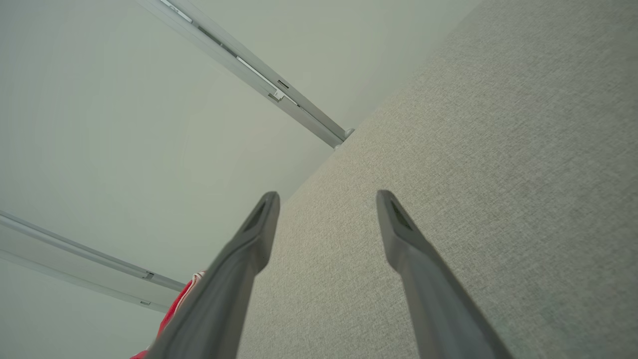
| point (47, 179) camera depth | 77.1 centimeters |
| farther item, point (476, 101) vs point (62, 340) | point (62, 340) |
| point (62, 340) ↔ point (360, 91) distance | 123.0 centimeters |
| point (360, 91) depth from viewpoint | 71.0 centimeters |
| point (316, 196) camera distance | 39.6 centimeters |
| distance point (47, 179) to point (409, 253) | 116.4 centimeters |
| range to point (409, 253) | 7.7 centimeters |
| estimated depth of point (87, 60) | 60.6 centimeters |
